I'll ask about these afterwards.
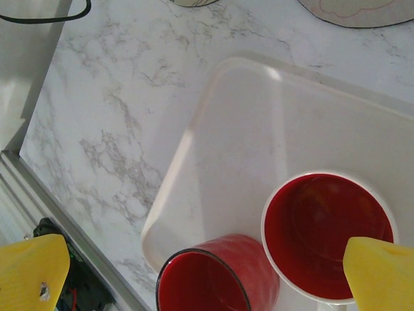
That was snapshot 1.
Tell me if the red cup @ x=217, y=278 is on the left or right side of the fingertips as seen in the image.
right
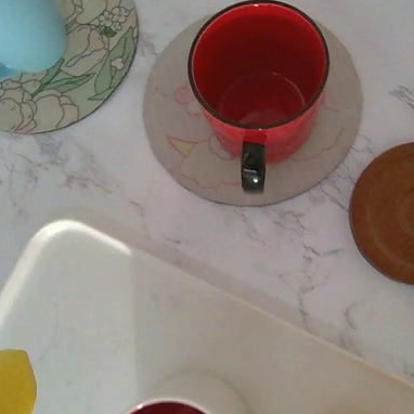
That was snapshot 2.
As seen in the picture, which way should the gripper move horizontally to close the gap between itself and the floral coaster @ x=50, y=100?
left
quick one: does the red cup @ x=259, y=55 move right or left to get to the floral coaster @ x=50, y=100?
left
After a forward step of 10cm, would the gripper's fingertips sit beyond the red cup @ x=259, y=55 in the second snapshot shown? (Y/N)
N
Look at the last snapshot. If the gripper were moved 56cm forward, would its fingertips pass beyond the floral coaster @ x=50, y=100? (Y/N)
Y
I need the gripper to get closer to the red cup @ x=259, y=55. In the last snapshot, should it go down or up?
up
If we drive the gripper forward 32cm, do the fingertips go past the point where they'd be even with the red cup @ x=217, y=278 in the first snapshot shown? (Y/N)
Y
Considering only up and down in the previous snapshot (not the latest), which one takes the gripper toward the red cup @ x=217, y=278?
down
